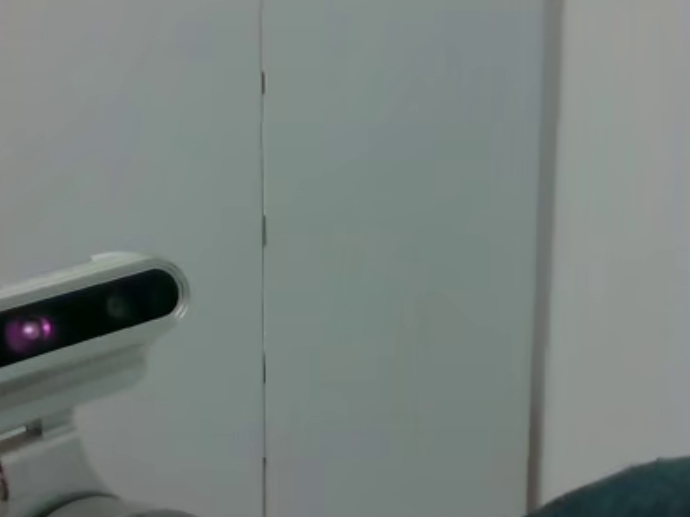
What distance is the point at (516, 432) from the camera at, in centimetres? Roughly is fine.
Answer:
Looks like 126 cm.
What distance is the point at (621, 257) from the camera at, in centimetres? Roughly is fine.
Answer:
Looks like 103 cm.
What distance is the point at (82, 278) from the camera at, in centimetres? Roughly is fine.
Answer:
Looks like 33 cm.
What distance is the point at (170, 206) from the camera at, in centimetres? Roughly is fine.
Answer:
Looks like 120 cm.
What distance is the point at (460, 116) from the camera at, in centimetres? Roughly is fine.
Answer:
Looks like 118 cm.
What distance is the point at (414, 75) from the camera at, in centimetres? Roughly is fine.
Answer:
Looks like 117 cm.
